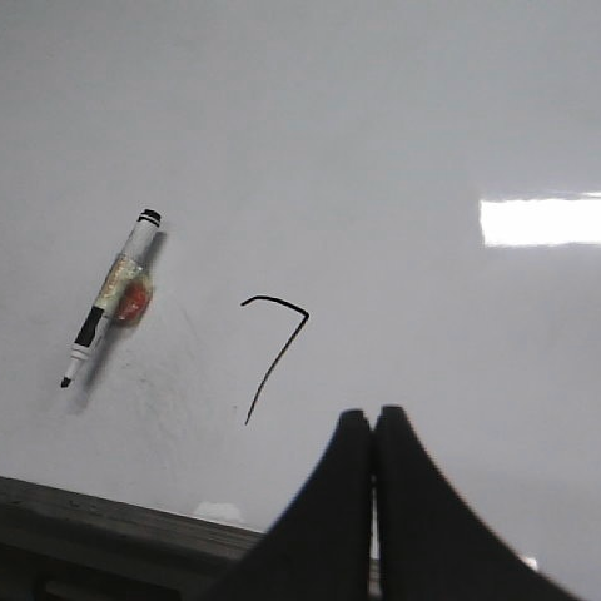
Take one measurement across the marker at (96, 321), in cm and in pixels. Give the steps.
True size: about 13.6 cm
Edges: (61, 386), (156, 213)
Size in pixels = sqrt((156 - 61)^2 + (386 - 213)^2) = 197 px
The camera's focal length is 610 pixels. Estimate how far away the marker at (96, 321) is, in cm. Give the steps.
Distance = focal length * true size / size in pixels = 610 * 13.6 / 197 = 42.1 cm
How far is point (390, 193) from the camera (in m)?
0.420
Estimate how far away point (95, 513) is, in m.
0.394
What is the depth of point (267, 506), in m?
0.364
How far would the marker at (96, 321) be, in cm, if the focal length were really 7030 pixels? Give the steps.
Distance = focal length * true size / size in pixels = 7030 * 13.6 / 197 = 485.3 cm
